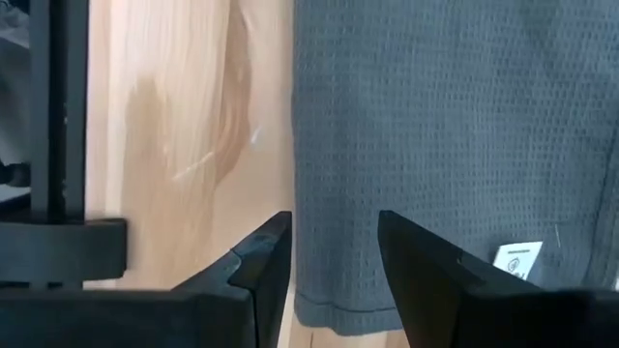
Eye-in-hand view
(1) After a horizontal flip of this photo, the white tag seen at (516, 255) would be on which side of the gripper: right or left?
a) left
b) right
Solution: a) left
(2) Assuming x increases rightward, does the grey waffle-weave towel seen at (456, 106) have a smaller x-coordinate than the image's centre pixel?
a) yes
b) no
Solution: b) no
